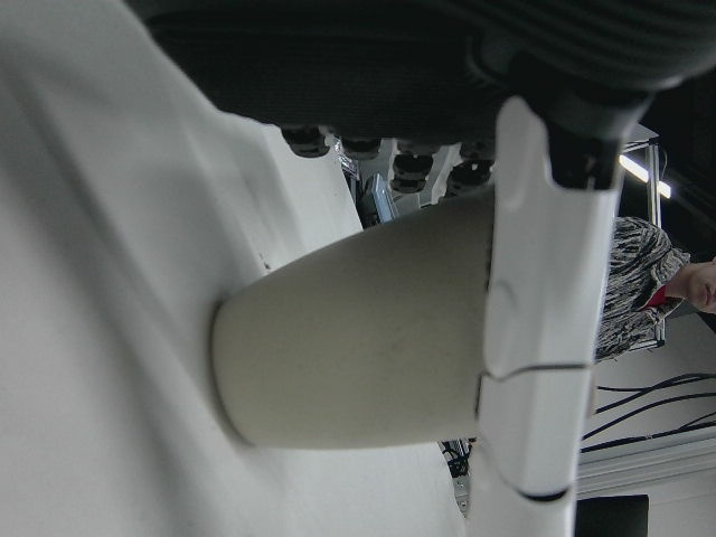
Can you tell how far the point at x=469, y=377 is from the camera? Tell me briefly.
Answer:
126 millimeters from the camera.
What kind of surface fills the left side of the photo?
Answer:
A plain white or light grey surface
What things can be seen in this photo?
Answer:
A cream-coloured cup, white and black gripper parts, a person in a patterned grey top, and some black cables are in view.
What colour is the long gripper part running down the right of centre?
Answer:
White
